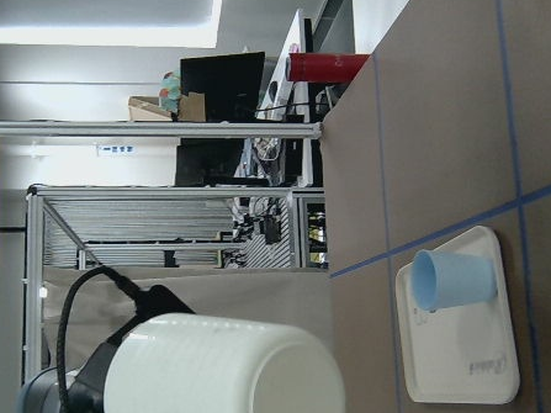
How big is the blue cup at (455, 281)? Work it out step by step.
True size ≈ 10.2 cm
Edge pixels: (411, 281), (496, 281)
Size in pixels = 496 - 411 = 85 px
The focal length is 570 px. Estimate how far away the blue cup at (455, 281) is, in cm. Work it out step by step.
Distance = focal length * true size / size in pixels = 570 * 10.2 / 85 = 68.4 cm
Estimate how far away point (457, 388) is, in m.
0.798
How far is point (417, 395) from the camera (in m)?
0.924
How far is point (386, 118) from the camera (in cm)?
105.4
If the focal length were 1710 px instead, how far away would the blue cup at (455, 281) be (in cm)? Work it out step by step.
Distance = focal length * true size / size in pixels = 1710 * 10.2 / 85 = 205.2 cm
